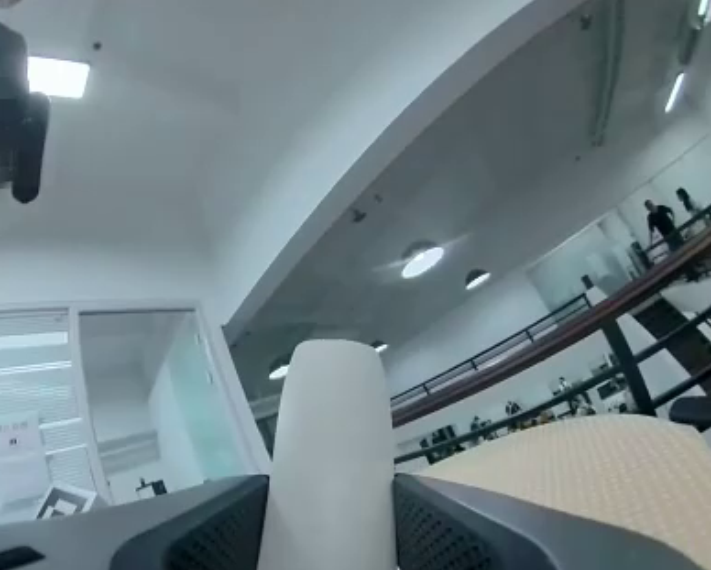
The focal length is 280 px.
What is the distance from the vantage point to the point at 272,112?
1991 millimetres

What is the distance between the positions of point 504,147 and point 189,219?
415.8 centimetres

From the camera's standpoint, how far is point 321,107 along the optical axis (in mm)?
1678

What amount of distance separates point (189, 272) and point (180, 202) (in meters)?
0.890

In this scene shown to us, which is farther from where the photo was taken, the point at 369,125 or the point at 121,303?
the point at 121,303

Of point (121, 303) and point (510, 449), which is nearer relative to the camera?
point (510, 449)

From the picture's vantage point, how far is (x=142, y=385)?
60.50 inches

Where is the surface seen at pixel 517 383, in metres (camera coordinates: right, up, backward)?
(3.690, -2.069, -5.519)

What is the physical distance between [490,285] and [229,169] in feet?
18.121

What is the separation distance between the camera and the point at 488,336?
5.830m

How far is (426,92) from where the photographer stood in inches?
48.26

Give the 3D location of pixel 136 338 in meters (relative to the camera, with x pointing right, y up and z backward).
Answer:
(-1.615, -0.332, -1.659)

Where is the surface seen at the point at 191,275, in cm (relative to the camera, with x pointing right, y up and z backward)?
(-141.7, 12.3, -219.2)

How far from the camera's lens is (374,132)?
137.9 cm

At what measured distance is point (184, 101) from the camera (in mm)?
1872

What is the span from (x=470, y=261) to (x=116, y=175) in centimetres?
576.8

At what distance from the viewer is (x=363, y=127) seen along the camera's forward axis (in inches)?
56.31

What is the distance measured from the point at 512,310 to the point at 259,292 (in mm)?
5472

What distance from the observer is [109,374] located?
137.9 cm

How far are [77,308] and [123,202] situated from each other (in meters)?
1.218

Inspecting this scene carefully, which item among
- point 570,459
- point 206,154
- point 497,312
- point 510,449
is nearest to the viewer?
point 570,459

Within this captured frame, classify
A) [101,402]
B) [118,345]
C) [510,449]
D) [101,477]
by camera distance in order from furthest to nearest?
[118,345] > [101,402] > [101,477] > [510,449]

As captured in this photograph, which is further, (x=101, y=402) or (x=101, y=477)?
(x=101, y=402)
